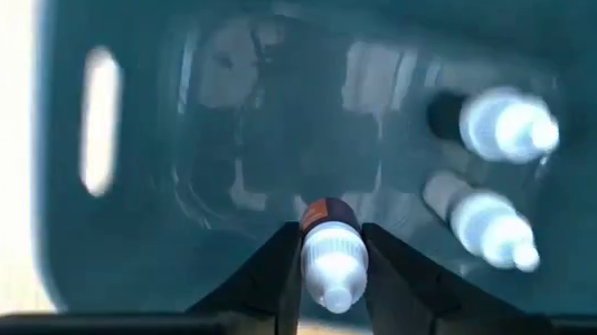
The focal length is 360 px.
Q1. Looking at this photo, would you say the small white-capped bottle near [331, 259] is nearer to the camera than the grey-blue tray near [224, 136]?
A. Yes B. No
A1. A. Yes

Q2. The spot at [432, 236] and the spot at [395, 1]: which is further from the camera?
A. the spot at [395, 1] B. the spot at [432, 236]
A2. B. the spot at [432, 236]

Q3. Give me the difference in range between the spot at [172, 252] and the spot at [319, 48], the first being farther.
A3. 2.2 cm.

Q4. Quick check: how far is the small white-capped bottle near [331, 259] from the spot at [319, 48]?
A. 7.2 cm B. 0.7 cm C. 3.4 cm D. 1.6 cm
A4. A. 7.2 cm

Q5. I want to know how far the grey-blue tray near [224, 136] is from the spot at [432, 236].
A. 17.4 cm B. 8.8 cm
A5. B. 8.8 cm

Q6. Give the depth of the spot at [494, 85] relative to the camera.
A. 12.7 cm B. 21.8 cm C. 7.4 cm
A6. A. 12.7 cm

